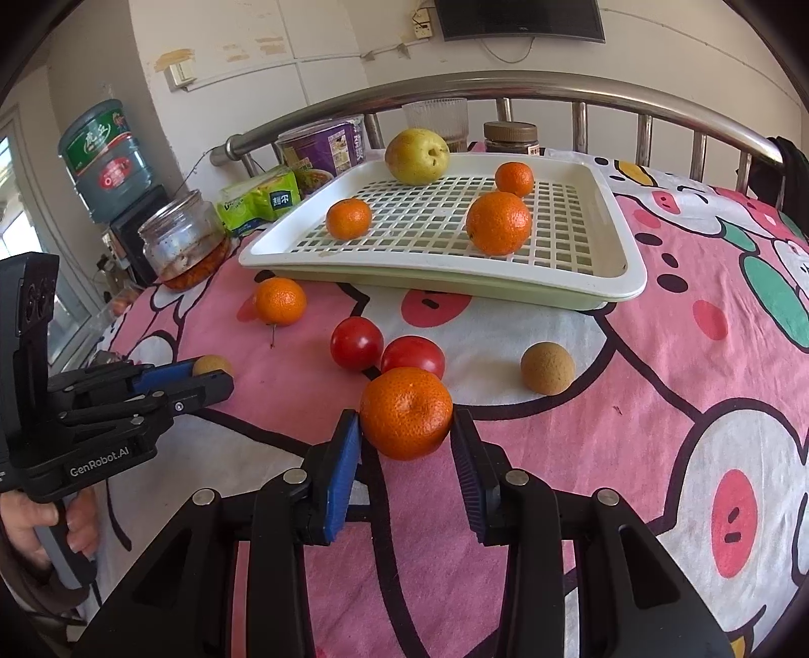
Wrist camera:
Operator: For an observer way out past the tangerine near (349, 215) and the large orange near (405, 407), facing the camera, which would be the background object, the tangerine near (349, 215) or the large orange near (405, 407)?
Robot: The large orange.
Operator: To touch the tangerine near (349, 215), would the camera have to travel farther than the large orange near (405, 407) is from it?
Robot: Yes.
